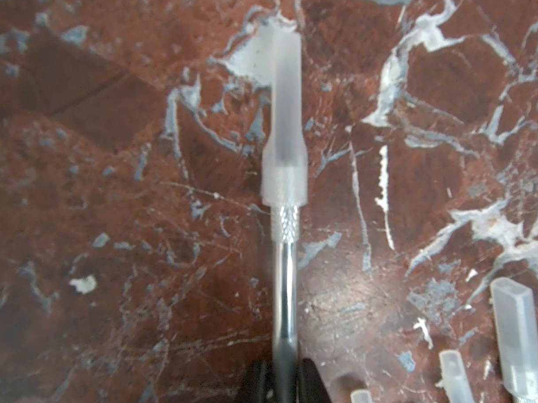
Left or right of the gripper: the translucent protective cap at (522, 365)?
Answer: right
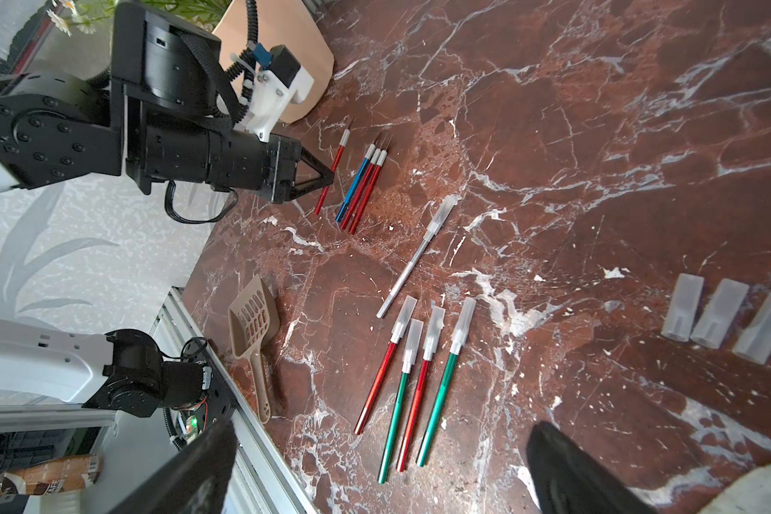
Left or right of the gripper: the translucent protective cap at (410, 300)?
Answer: right
